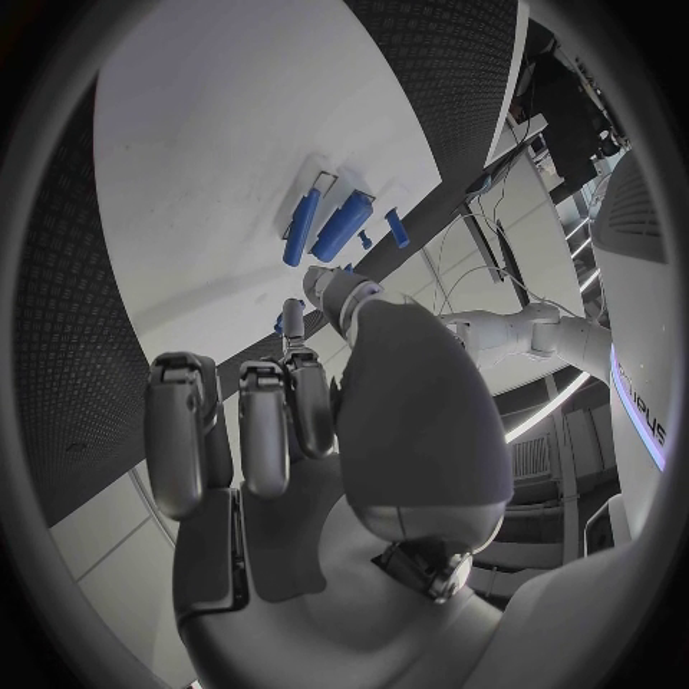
50 mm: is the spot at (198,228) farther than that from the camera? Return JSON. -> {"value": true}
The spot at (204,185) or the bar at (302,228), farther from camera? Return JSON. -> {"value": "bar at (302,228)"}
depth check: the spot at (236,346) beyond the spot at (240,185)? Return JSON. -> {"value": true}
Is the spot at (349,195) more remote from the camera than the spot at (269,283)? Return JSON. -> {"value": false}
What's the camera's distance to the spot at (350,181)? Report lengths in mm. Return JSON. -> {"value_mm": 127}
